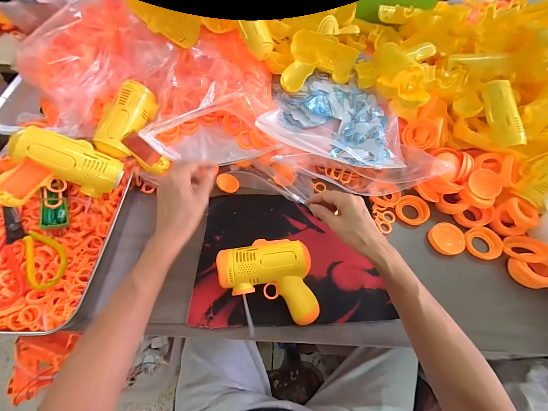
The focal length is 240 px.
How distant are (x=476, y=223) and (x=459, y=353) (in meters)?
0.291

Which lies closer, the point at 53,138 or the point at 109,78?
the point at 53,138

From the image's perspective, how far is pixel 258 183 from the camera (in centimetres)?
48.0

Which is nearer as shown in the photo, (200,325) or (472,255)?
(200,325)

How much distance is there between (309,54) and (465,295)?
52.6cm

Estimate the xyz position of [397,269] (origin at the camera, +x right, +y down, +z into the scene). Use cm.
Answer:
(15.3, 7.9, 29.7)

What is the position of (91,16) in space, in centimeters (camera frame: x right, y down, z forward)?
(-33.1, -34.3, 43.5)

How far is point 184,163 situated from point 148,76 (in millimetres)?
225

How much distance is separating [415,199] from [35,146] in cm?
61.8

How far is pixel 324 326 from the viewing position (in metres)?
0.365

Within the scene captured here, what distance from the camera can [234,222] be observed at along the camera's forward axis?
44.6 cm

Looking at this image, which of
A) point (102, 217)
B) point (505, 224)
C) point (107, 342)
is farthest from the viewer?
point (505, 224)

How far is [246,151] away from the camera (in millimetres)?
453

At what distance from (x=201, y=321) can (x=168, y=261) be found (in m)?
0.126

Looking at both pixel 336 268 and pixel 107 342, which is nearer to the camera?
pixel 107 342

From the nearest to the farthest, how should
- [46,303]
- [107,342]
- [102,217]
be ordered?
[107,342], [46,303], [102,217]

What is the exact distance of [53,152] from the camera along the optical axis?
338 millimetres

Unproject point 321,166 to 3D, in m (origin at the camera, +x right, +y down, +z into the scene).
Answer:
(0.100, -0.082, 0.503)

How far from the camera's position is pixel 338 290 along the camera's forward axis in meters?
0.391

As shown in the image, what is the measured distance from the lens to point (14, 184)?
0.346 m

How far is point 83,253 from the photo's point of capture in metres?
0.373

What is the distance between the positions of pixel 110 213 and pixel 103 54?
0.278 meters

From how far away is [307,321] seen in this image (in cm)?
34.8
